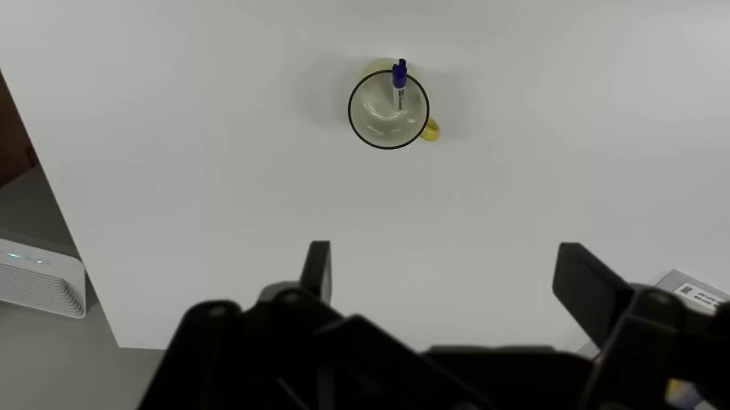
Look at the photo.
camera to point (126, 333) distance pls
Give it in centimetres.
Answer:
Around 85.1 cm
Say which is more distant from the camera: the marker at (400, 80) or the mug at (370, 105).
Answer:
The mug
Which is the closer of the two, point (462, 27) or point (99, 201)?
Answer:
Point (462, 27)
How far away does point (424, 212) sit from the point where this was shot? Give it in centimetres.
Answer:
Around 66.7 cm
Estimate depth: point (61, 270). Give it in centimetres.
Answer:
Around 130.6 cm
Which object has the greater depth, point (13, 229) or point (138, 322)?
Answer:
Point (13, 229)
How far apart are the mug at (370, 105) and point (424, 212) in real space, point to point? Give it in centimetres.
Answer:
Around 20.4 cm
